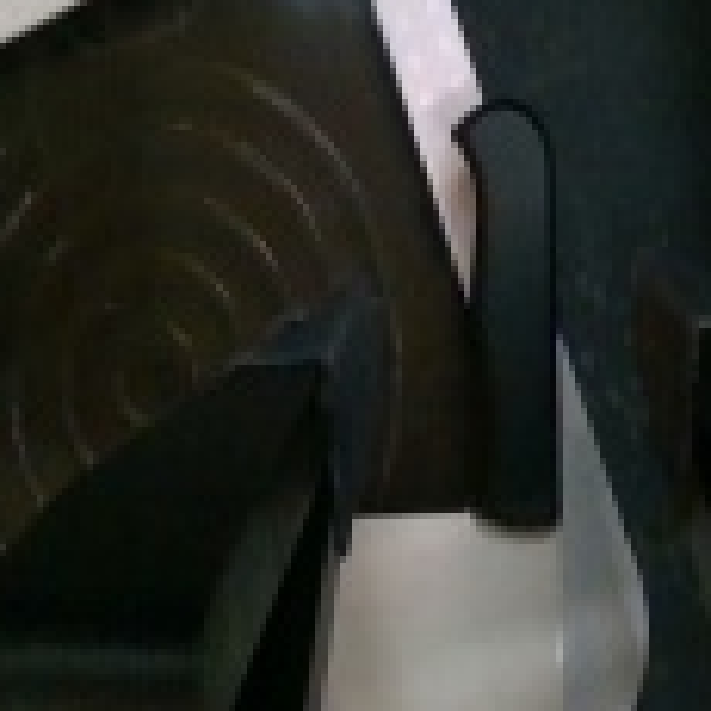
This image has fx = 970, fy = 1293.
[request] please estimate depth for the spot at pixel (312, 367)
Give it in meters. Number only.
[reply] 0.114
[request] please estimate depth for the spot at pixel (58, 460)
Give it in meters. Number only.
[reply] 0.188
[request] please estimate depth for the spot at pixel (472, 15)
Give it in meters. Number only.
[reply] 0.194
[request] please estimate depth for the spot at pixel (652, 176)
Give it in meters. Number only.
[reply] 0.187
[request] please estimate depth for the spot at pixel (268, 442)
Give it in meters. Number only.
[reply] 0.099
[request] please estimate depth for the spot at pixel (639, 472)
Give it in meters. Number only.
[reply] 0.181
